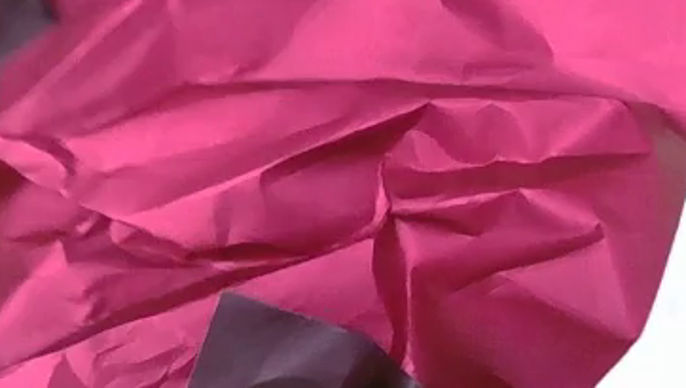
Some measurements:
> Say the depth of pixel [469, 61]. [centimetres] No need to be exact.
The camera's distance to pixel [469, 61] comes out to 21cm.
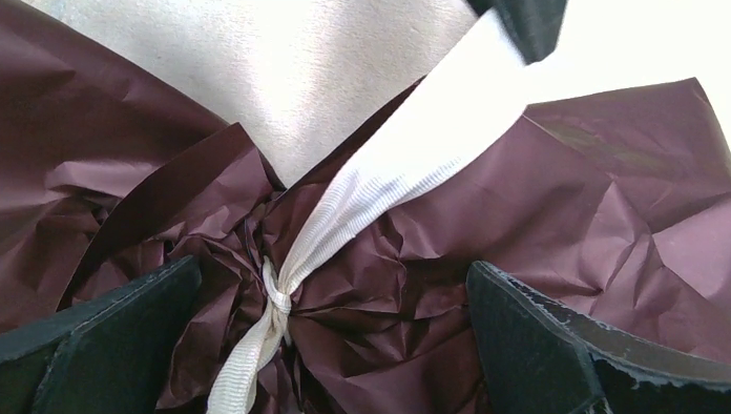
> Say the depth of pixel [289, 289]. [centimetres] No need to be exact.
The camera's distance to pixel [289, 289] comes out to 13cm.
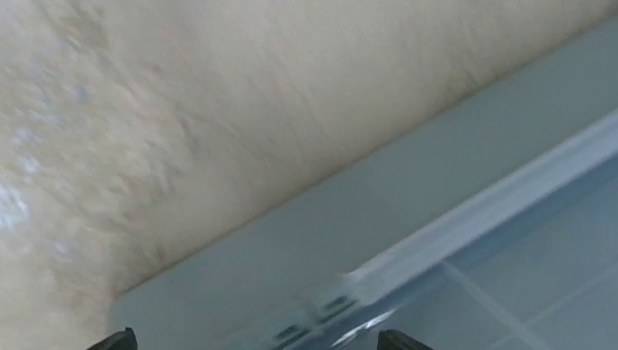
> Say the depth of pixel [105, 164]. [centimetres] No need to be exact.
The camera's distance to pixel [105, 164] comes out to 23cm.
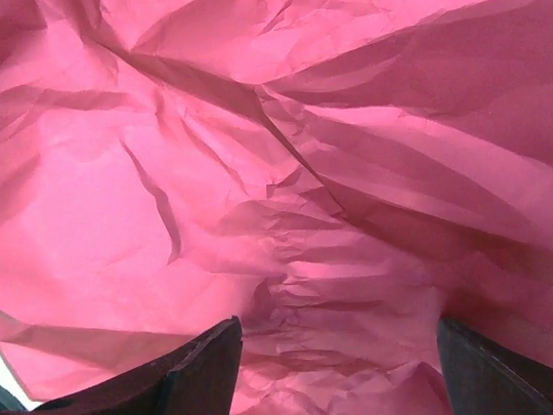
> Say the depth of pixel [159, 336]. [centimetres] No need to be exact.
The camera's distance to pixel [159, 336] comes out to 17cm.
